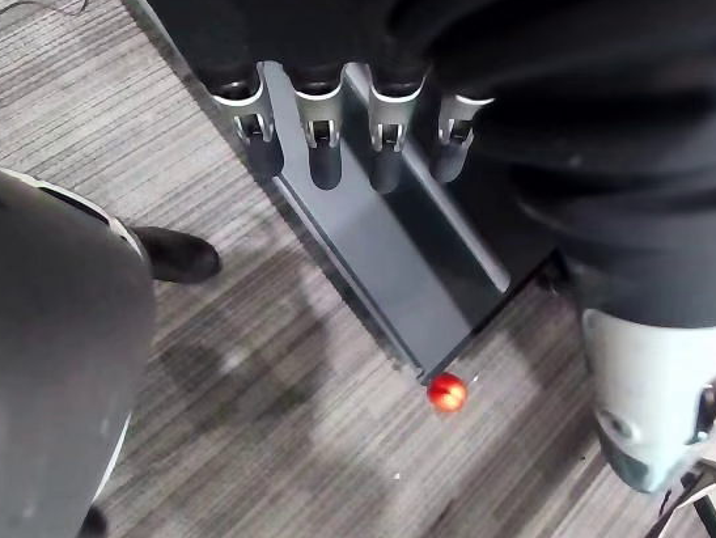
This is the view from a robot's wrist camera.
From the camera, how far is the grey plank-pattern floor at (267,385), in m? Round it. 0.60 m.
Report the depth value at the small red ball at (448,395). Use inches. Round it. 25 in.
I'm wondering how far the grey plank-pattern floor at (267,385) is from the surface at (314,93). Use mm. 540 mm.
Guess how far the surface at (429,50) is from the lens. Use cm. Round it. 6 cm.
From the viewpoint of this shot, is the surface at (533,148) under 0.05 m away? No.
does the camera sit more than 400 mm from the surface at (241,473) Yes.
